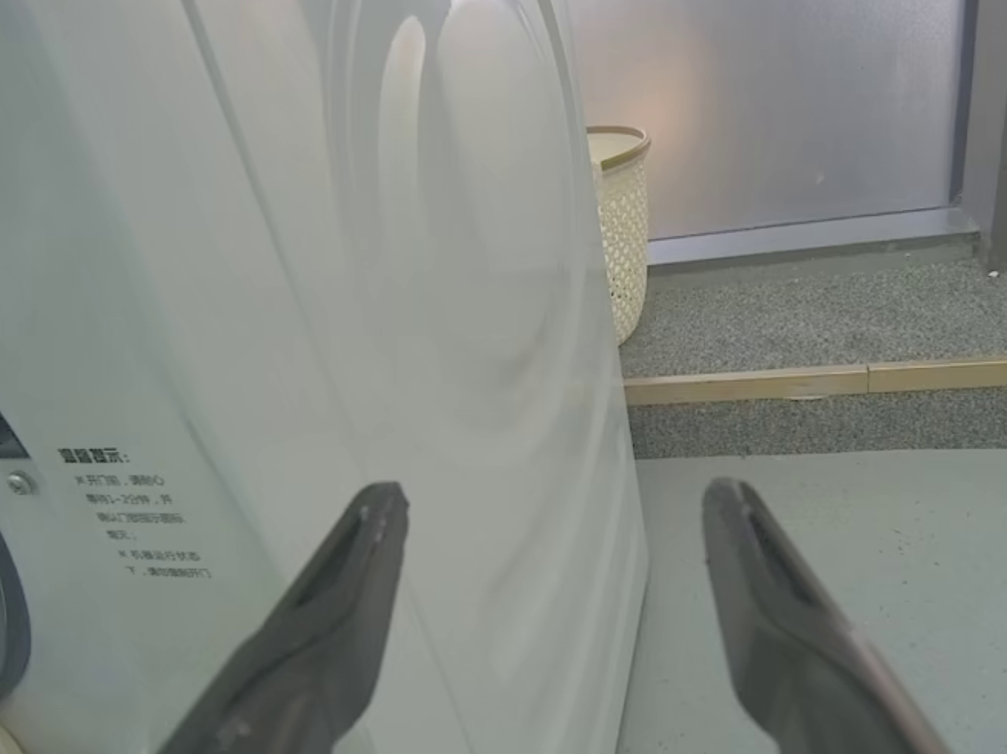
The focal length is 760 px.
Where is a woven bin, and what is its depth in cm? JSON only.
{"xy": [615, 141], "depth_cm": 91.1}
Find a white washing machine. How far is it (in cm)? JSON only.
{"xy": [91, 233], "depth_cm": 18.0}
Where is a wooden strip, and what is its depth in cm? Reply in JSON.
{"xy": [806, 383], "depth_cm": 91.7}
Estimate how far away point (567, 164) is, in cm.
52.8
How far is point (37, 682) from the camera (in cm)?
34.2
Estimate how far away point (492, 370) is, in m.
0.39
